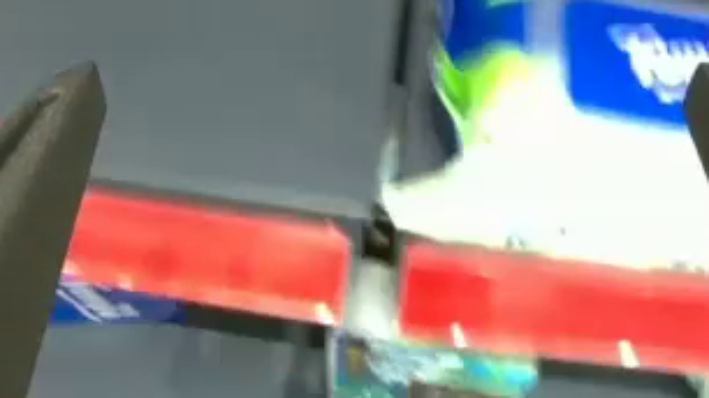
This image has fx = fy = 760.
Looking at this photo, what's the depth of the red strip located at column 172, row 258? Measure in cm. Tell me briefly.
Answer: Around 30.0 cm.
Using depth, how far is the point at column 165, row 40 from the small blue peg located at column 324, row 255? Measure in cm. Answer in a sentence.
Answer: I can't answer that: there isn't a small blue peg in the photo.
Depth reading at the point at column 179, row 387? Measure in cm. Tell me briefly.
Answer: Estimated at 68.6 cm.
